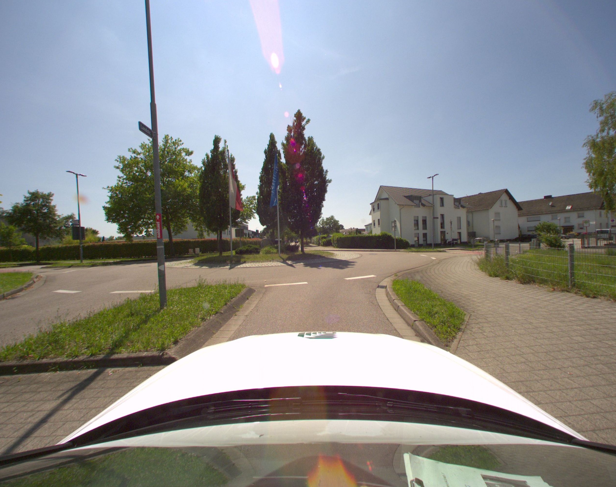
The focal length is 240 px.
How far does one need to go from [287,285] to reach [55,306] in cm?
652

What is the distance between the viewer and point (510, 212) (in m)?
48.5

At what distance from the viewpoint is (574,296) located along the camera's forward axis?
496 centimetres

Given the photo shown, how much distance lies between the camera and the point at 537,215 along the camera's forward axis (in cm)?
6501

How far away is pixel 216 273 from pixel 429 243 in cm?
3753

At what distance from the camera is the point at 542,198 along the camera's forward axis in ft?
221

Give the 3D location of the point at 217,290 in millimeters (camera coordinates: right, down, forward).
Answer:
(-2554, 1322, 6787)

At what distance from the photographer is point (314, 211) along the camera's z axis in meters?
18.7

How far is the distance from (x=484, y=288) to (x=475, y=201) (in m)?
56.0

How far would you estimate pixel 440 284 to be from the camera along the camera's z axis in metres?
7.08

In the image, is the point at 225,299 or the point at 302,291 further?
the point at 302,291

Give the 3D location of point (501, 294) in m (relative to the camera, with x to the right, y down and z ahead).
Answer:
(4.60, 1.20, 5.50)

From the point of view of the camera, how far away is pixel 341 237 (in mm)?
38452

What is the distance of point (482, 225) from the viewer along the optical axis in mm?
47490

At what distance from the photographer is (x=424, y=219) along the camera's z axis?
40.4 metres

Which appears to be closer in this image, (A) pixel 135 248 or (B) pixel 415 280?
(B) pixel 415 280

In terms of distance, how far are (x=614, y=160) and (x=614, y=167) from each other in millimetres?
4018

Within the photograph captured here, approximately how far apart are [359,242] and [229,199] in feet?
73.9

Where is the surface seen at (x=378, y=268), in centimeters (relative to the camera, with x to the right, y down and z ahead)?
(354, 123, 1166)

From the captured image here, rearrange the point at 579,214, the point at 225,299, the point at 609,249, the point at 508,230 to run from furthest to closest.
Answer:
the point at 579,214 → the point at 508,230 → the point at 609,249 → the point at 225,299

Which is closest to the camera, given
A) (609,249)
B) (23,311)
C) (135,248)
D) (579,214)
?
(23,311)

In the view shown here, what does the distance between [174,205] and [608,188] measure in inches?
1479

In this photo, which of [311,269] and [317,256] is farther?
[317,256]
